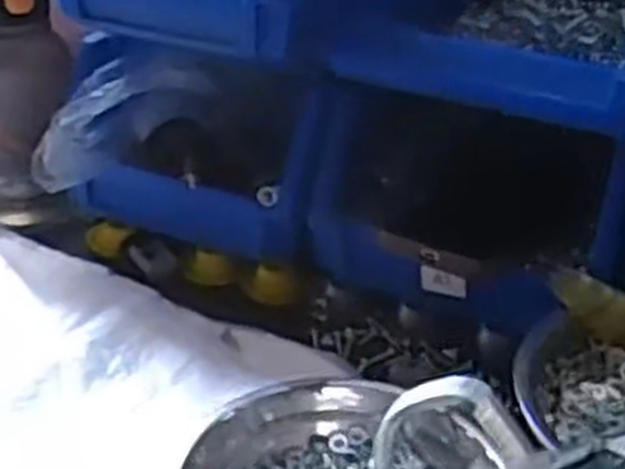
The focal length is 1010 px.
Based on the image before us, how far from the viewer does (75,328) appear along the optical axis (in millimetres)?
671

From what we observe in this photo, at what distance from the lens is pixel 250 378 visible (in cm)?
64.1

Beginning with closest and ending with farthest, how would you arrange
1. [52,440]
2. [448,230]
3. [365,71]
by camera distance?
1. [52,440]
2. [365,71]
3. [448,230]

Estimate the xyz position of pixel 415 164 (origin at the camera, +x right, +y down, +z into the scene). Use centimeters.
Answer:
(7.5, -5.2, 73.0)

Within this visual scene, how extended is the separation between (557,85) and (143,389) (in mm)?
311

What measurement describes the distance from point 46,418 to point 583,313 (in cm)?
32.0

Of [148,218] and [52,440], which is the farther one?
[148,218]

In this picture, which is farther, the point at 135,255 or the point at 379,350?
the point at 135,255

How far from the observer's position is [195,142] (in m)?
0.77

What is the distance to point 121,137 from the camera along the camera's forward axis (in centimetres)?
75.1

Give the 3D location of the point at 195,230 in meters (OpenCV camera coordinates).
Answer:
(-0.086, -0.004, 0.740)

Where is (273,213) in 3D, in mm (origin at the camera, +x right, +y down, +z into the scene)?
(-27, -15, 696)

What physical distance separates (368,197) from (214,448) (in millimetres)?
298

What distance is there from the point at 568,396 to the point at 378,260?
0.18 m

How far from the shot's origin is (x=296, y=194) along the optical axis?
27.01 inches

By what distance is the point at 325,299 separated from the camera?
70.3cm

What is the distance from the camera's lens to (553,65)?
0.60 metres

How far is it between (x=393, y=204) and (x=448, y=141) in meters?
0.07

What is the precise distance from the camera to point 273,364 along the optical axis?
65.5 cm

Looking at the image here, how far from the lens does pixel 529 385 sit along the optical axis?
546mm

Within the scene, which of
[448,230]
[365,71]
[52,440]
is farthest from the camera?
[448,230]

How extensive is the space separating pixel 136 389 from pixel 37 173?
181mm

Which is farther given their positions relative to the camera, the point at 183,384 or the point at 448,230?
the point at 448,230
